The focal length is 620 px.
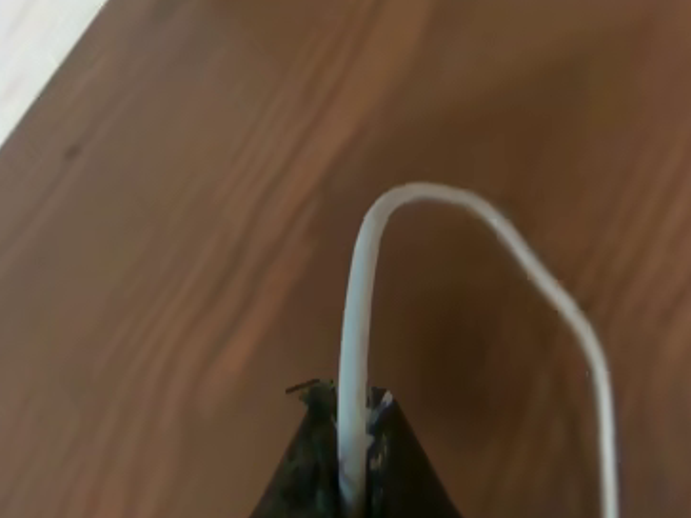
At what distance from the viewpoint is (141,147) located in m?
0.40

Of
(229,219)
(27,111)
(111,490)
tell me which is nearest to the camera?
(111,490)

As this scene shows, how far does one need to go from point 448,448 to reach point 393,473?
0.16m

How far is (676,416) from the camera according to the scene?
19.5 cm

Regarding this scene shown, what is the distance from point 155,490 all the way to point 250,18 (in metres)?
0.29

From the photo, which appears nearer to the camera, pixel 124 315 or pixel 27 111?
pixel 124 315

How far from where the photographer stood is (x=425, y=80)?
30.2cm

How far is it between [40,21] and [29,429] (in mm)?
333

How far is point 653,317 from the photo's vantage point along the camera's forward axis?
0.686ft

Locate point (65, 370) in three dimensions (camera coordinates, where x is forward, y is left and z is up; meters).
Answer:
(0.344, 0.155, -0.062)

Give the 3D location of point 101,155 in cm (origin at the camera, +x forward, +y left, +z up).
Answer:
(41.8, 16.7, 7.1)

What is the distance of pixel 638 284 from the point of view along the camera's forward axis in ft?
0.71

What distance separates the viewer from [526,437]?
21.3cm

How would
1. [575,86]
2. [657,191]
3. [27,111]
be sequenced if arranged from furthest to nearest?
[27,111] → [575,86] → [657,191]

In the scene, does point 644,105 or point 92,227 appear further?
point 92,227

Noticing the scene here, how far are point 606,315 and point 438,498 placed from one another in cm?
17.0

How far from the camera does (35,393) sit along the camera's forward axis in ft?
1.14

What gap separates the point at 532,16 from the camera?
0.29 m

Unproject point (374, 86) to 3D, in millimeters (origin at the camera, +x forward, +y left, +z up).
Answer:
(318, -15, 90)

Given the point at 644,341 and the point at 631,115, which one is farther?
the point at 631,115

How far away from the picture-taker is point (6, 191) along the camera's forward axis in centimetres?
46.2

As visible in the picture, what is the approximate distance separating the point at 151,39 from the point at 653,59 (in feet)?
1.15
